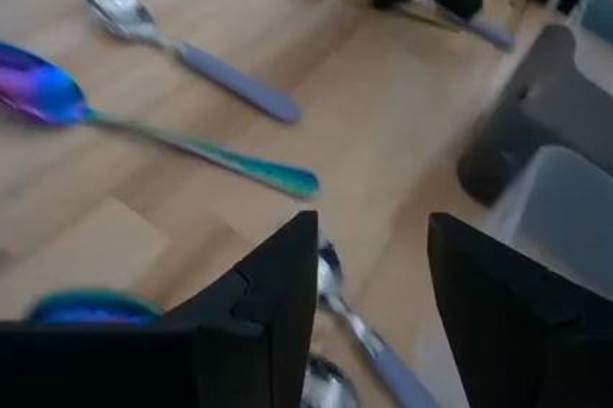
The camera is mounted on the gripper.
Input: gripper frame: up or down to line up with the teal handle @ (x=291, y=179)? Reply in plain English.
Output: In the gripper frame, the vertical direction toward the teal handle @ (x=291, y=179) is down.
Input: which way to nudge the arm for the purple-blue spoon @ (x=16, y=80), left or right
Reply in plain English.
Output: Left, judging by the image.
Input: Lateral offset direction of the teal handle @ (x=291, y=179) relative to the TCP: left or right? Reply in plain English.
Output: My answer: left.
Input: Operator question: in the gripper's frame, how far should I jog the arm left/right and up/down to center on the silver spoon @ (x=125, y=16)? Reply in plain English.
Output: You'd move 5.9 inches to the left and 1.5 inches up.
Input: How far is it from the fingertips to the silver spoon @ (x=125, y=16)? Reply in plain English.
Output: The gap is 10.7 inches.
